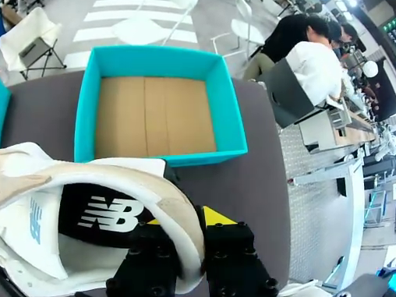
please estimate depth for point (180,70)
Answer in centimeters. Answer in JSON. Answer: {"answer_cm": 48.0}
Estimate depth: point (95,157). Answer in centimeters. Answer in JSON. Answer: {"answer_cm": 37.2}
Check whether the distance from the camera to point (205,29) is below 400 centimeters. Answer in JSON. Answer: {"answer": true}
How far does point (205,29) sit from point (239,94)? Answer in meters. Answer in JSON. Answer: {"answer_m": 1.868}
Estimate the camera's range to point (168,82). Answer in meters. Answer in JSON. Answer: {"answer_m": 0.499}
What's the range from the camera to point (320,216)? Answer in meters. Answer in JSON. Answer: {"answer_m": 1.826}
